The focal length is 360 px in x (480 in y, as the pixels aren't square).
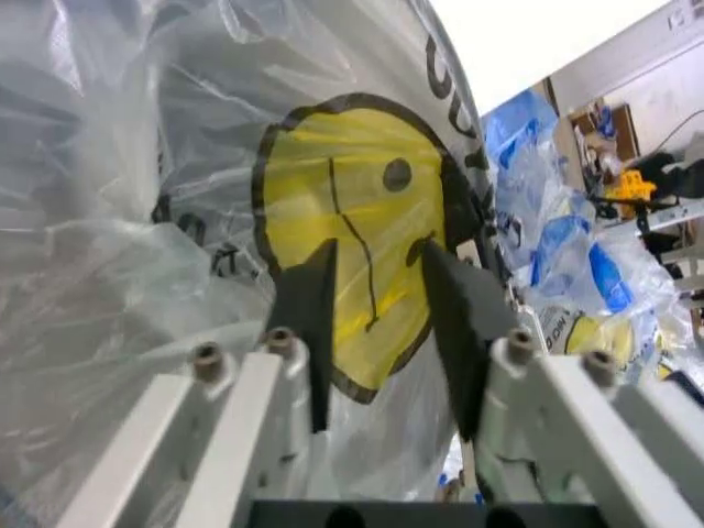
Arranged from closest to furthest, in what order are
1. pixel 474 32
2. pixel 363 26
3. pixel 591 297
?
pixel 363 26 → pixel 474 32 → pixel 591 297

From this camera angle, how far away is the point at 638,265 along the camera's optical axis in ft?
2.614

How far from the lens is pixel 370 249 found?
165 mm

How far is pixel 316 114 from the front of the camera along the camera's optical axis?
160mm

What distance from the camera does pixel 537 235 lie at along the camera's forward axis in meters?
0.892

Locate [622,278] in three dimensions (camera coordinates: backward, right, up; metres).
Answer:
(-0.779, 0.592, -0.018)

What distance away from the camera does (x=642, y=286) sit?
761mm

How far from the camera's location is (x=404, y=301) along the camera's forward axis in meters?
0.170

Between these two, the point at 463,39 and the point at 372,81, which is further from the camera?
the point at 463,39

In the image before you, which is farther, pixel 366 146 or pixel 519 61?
pixel 519 61

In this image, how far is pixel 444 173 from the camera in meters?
0.177

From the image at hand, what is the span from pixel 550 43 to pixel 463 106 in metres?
0.527

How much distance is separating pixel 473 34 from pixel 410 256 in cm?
46.9

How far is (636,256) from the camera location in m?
0.812

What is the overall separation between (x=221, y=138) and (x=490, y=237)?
0.438 feet

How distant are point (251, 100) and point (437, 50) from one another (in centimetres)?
8.3

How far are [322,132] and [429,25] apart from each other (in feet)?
0.188

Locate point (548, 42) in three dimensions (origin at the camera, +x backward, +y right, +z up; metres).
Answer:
(-0.561, 0.310, 0.268)

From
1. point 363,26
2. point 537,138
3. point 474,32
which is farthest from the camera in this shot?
point 537,138

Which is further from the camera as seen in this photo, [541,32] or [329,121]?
[541,32]

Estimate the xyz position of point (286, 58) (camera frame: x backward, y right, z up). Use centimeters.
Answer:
(-15.2, -2.8, 6.7)

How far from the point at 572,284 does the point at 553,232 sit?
10.3 cm

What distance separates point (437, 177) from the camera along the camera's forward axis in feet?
0.580
